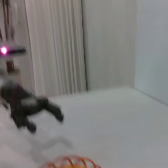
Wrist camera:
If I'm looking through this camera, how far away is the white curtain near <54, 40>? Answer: The depth is 1791mm.
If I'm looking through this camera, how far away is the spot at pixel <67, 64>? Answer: The depth is 1868mm.
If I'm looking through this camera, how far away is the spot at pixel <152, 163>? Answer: The depth is 483mm.
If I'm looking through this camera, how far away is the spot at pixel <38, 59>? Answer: The depth is 1852mm.
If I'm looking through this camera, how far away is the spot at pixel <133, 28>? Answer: The depth is 1050mm.
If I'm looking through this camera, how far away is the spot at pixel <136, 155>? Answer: The depth is 511mm.
